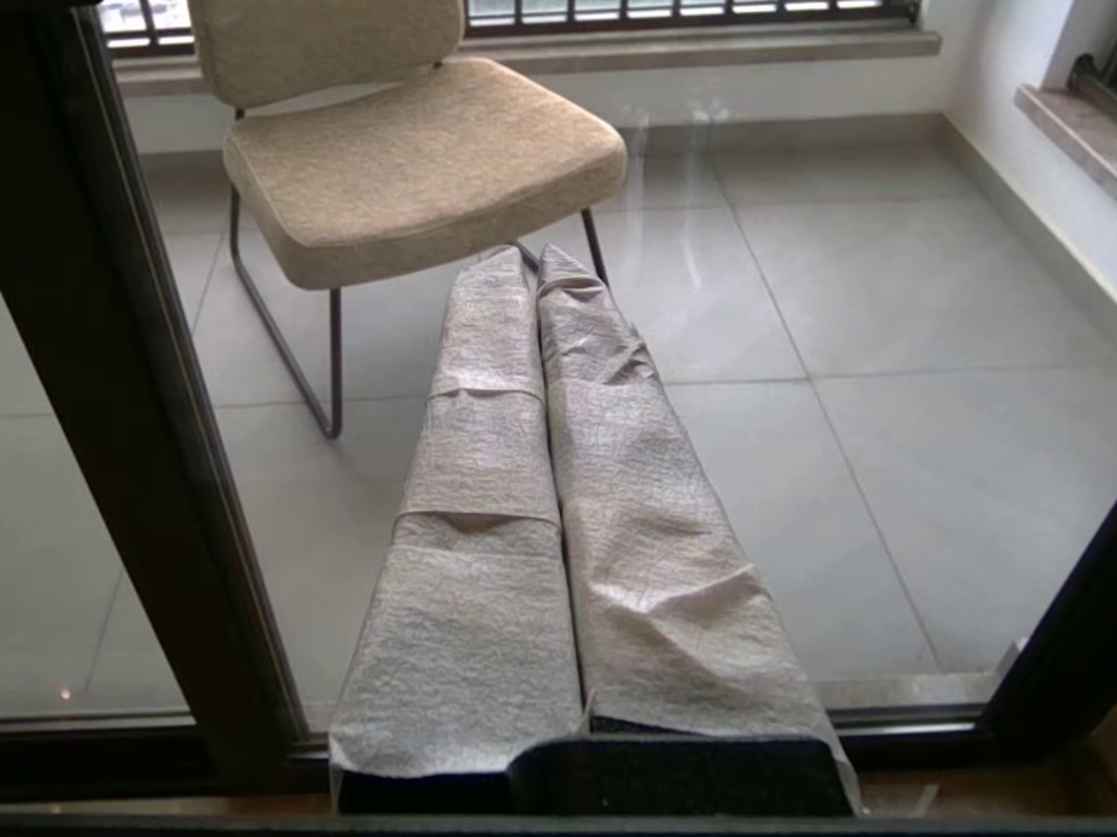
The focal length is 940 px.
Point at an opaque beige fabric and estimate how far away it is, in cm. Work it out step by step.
Location: (402, 177)
Endpoints: (253, 214), (602, 121)
Size in the image = sqrt((602 - 253)**2 + (214 - 121)**2) = 361 px
Physical size ~ 61.8 cm
Depth = focal length * physical size / size in the image = 940 * 61.8 / 361 = 160.9 cm
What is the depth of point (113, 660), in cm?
136.0
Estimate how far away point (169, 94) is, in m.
2.200
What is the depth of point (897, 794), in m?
1.115
